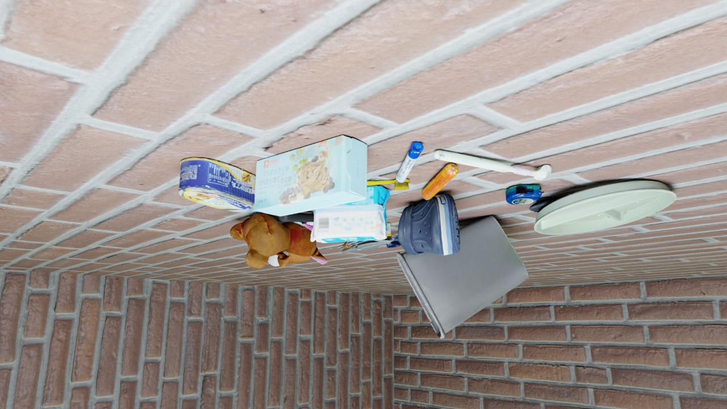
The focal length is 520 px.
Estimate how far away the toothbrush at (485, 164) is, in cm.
72.6
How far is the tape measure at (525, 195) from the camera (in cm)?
87.1
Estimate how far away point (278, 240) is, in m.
1.06
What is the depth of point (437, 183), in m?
0.80
